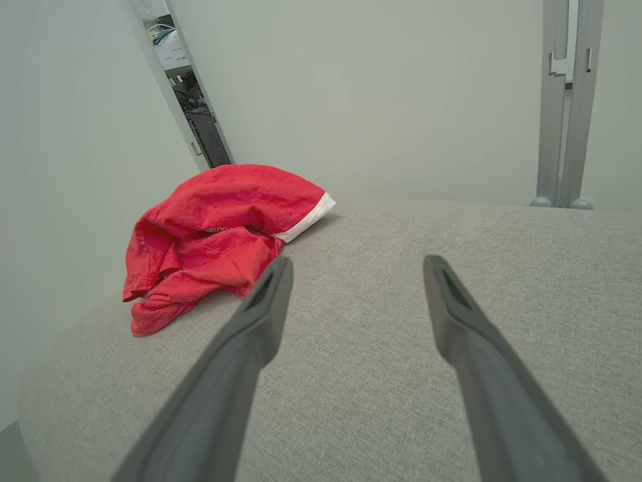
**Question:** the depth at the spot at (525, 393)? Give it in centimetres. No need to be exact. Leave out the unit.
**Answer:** 6

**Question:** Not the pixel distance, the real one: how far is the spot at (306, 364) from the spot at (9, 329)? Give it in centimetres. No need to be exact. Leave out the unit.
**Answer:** 79

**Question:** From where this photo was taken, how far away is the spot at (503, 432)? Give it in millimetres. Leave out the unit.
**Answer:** 58

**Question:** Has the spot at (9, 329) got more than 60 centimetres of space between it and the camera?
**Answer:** Yes

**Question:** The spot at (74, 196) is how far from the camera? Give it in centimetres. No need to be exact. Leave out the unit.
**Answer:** 76

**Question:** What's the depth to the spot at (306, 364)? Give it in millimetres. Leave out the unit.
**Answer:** 270

